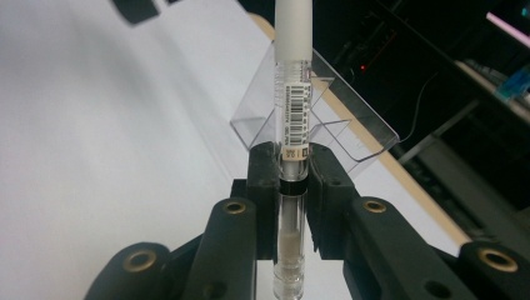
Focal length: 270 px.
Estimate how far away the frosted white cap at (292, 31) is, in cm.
8.2
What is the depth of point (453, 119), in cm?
149.7
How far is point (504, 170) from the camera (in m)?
1.50
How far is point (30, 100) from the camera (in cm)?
20.4
